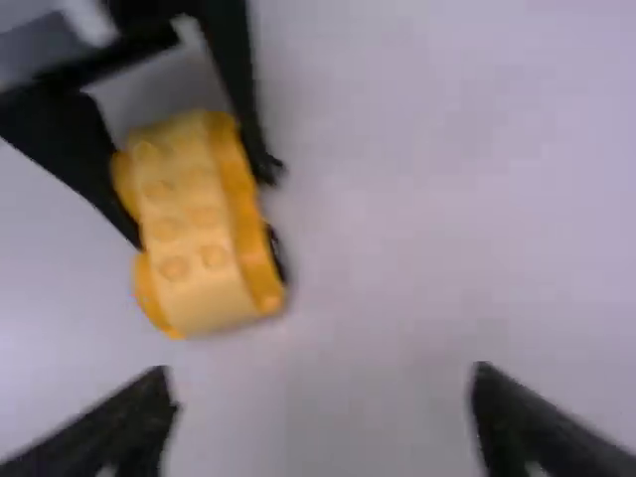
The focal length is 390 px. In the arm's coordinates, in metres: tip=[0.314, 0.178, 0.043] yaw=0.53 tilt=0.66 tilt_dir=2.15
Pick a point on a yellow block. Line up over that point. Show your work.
Yellow block: at (204, 273)
Spot straight below the gripper: (330, 358)
Gap right in the picture ≈ -0.044 m
Gap up in the picture ≈ 0.033 m
Picture right, in the arm's axes = (cos(yaw), sin(yaw)) = (cos(0.53), sin(0.53)) = (0.863, 0.506)
Picture up, in the arm's axes = (-sin(yaw), cos(yaw)) = (-0.506, 0.863)
Move = gap right * picture right + gap up * picture up = -0.044 * (0.863, 0.506) + 0.033 * (-0.506, 0.863) = (-0.055, 0.006) m
New position = tip + move = (0.314, 0.178) + (-0.055, 0.006) = (0.259, 0.184) m
Distance to move = sqrt((-0.055)^2 + 0.006^2) = 0.055 m
Lined up before the move (within 0.02 m)? 0.055 >= 0.02, so no
